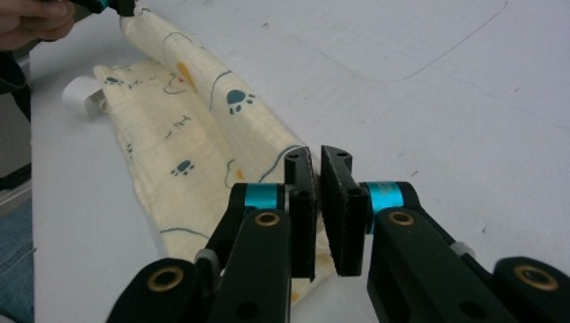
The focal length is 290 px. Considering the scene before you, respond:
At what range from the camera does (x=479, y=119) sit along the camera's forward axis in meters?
0.172

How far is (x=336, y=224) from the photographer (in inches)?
3.34

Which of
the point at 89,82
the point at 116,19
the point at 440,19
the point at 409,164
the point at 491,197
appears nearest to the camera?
the point at 491,197

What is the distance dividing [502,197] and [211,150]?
0.573 ft

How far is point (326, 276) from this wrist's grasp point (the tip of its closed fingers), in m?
0.055

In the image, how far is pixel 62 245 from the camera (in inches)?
7.71

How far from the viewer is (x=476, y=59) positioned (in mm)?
200

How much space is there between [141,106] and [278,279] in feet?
0.817

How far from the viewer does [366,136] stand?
185 millimetres

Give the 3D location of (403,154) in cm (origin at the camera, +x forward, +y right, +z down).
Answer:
(17.1, 7.1, -0.5)

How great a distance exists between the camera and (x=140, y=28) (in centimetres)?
26.0

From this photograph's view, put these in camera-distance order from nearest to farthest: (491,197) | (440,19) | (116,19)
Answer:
(491,197), (440,19), (116,19)

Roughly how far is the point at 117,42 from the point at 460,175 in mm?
408

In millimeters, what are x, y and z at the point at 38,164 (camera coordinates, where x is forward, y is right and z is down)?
(259, -220, 2)

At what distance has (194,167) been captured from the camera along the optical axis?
202mm

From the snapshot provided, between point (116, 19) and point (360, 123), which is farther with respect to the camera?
point (116, 19)

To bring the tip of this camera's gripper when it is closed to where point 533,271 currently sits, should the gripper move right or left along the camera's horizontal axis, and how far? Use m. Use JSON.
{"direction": "right", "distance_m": 0.038}

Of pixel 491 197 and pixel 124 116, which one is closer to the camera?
pixel 491 197

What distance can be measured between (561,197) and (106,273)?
9.66 inches

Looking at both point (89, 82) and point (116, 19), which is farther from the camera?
point (116, 19)

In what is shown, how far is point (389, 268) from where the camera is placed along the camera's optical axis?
64 mm

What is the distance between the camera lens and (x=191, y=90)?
0.258 meters

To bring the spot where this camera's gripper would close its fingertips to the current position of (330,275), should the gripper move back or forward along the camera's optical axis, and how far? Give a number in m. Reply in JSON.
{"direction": "forward", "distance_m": 0.027}

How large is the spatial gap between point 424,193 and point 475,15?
0.550 ft

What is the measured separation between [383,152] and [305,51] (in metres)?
0.124

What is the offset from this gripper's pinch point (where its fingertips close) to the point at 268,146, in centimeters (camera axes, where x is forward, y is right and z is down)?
(3.7, -1.7, -1.6)

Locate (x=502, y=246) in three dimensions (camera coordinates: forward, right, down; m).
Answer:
(0.131, 0.099, 0.038)
